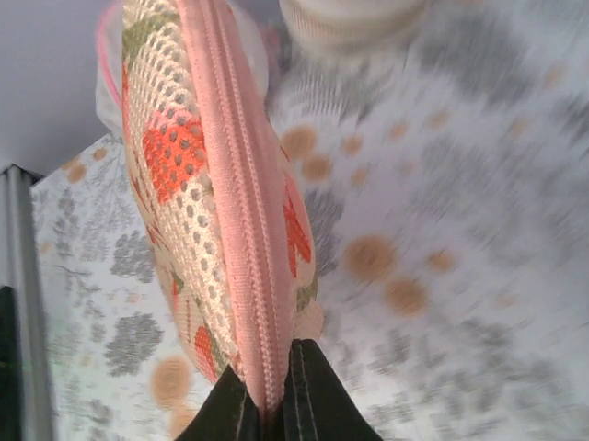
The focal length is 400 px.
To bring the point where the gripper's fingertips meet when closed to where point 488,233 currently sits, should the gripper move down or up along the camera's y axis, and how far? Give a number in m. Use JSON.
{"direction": "up", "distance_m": 0.025}

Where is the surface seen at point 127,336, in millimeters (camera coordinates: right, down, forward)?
(-157, 110, 361)

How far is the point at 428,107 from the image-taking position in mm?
368

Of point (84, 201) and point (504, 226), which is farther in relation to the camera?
point (84, 201)

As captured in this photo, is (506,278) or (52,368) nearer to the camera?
(506,278)

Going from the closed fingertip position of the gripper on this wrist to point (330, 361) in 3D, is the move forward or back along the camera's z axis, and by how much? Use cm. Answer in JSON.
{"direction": "forward", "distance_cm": 19.9}

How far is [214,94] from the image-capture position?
7.1 cm

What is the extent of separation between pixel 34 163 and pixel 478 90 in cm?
58.7

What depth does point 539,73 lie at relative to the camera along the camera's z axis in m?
0.347

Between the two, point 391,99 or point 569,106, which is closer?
point 569,106

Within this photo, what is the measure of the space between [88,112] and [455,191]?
49.3 centimetres

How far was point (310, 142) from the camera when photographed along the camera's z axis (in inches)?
15.53

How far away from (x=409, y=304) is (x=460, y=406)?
73mm

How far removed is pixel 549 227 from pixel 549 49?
173mm

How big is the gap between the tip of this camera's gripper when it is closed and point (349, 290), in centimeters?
22.5

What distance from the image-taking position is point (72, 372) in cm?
36.3

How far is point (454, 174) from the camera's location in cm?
33.0

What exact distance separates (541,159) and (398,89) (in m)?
0.142

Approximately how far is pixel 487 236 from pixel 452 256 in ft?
0.096

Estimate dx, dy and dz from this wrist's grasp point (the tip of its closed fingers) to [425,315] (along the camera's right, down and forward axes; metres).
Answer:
(0.097, 0.034, 0.193)

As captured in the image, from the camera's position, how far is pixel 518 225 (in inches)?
11.65

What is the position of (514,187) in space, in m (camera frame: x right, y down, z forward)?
(0.167, -0.025, 0.310)

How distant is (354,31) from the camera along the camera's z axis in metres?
0.361

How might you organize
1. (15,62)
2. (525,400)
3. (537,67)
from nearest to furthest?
(525,400) → (537,67) → (15,62)

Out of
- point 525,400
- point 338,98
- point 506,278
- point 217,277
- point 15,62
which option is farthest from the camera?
point 15,62

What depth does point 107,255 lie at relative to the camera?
416 millimetres

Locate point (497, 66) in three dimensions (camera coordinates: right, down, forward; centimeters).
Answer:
(18.1, -13.8, 36.4)
